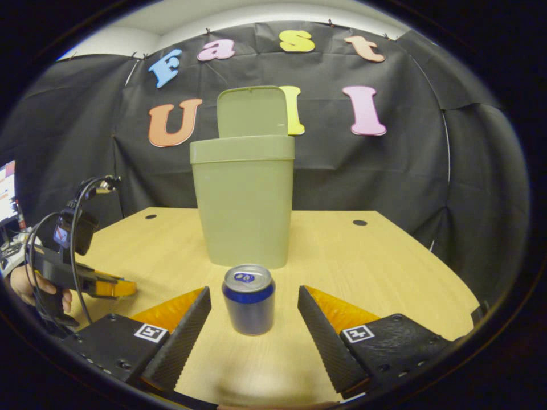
Can you tell if the spot at (135, 254) is closer to the camera than the spot at (347, 283)? -> no
Can you tell if the spot at (214, 156) is closer to the camera than the spot at (126, 171)? -> yes
Can you tell if the spot at (236, 152) is closer to the camera than the spot at (348, 210)? -> yes
If you measured straight from the spot at (135, 254) to the spot at (347, 283) with a ruler, what would you get (metres)? Reply in plain English. -> Roughly 0.554m in a straight line.
